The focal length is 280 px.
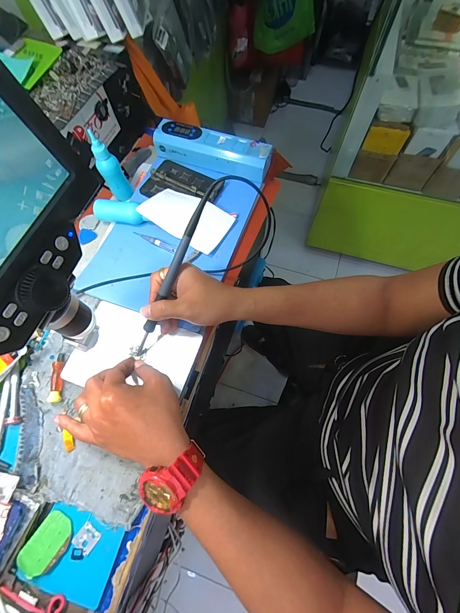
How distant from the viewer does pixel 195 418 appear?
603mm

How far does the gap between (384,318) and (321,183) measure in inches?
53.78

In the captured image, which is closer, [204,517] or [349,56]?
[204,517]

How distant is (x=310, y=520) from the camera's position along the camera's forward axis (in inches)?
18.87

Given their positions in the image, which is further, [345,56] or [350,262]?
[345,56]

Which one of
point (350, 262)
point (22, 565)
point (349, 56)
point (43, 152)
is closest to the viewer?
point (43, 152)

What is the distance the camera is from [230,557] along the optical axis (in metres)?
0.27

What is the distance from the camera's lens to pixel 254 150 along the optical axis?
1.559 ft

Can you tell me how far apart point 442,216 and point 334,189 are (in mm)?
390

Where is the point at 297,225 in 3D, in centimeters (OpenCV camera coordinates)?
(35.3, -42.1, 145.5)

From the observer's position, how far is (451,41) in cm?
84.6

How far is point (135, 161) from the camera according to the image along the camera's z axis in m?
0.54

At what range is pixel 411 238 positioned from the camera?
1107mm

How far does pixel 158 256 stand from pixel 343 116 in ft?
3.69

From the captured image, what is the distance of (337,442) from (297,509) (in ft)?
0.58

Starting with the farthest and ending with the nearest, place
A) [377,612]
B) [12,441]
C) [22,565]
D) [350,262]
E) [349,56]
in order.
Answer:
1. [349,56]
2. [350,262]
3. [12,441]
4. [22,565]
5. [377,612]

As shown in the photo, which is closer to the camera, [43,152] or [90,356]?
[43,152]

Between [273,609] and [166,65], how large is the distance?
3.248 ft

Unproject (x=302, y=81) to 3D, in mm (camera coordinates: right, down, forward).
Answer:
(498, -1541, 1913)

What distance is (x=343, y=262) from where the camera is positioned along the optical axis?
1.34m

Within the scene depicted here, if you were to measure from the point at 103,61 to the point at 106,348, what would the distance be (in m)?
0.45

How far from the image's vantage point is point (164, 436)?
0.29 m

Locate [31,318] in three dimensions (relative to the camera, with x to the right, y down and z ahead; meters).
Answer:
(-0.132, 0.008, 0.185)
